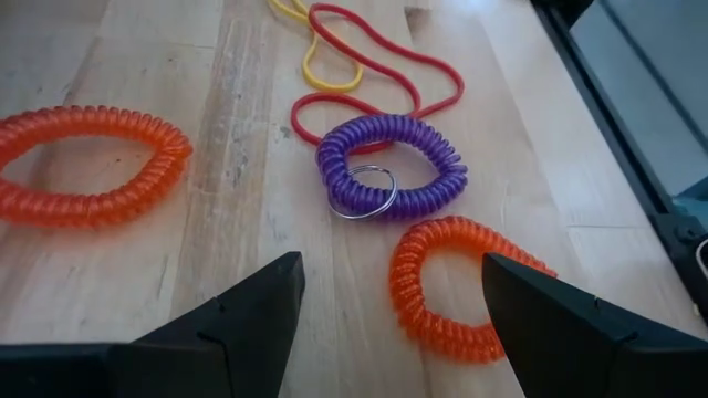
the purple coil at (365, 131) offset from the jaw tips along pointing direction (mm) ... 50
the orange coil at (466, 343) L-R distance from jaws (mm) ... right by 23
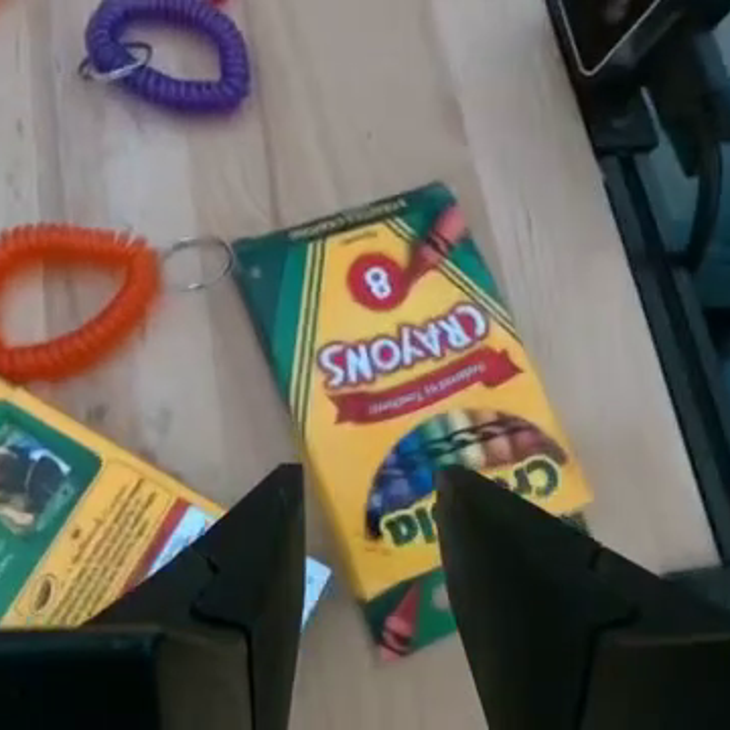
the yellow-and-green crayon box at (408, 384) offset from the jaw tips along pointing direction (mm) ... 71
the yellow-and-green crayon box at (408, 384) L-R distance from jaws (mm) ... right by 17
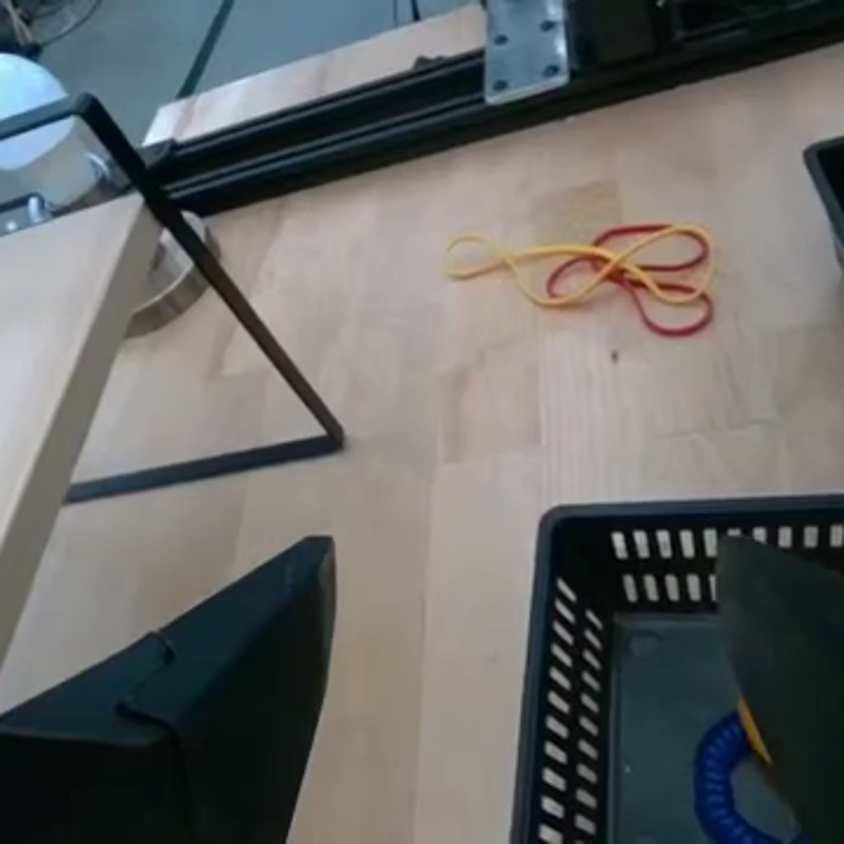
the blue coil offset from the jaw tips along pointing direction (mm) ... 84
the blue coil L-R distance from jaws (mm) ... right by 71
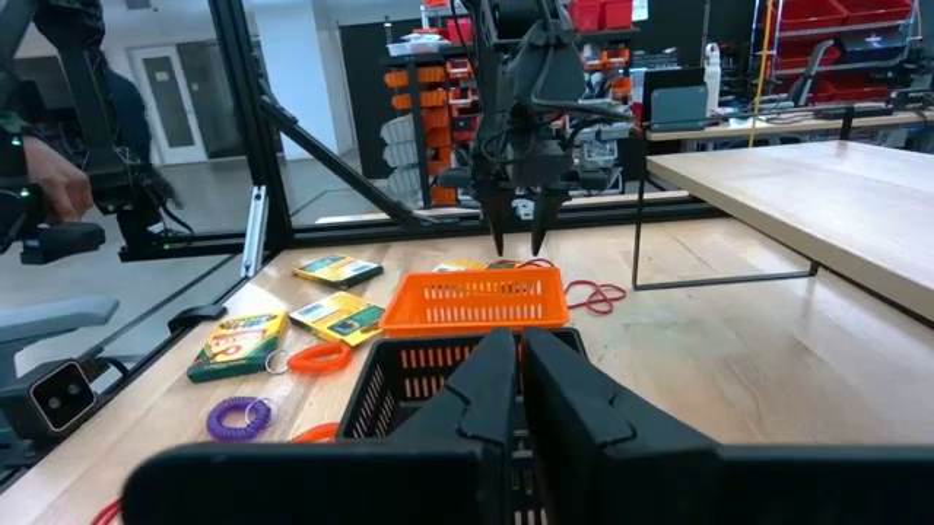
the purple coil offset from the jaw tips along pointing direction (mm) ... 208
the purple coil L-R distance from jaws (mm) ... left by 169
